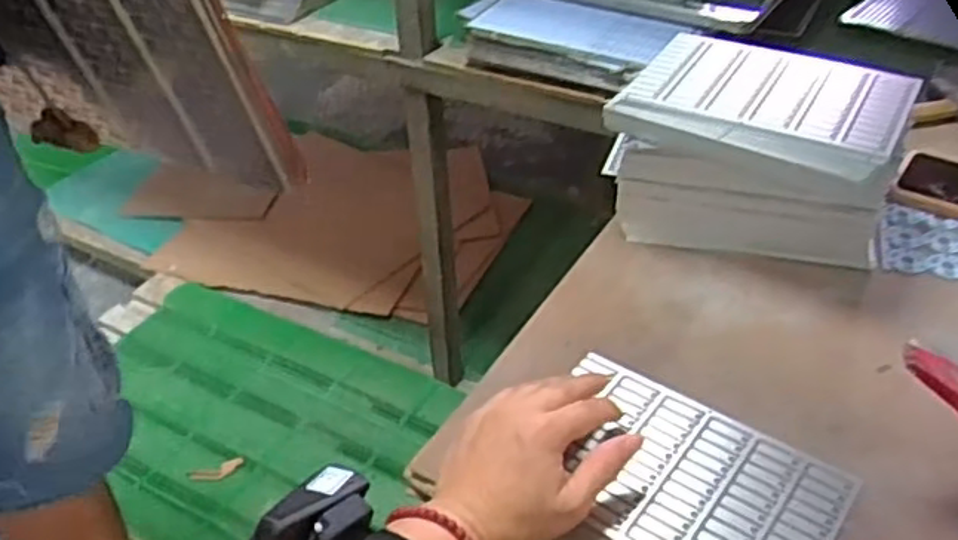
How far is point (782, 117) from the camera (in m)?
0.67
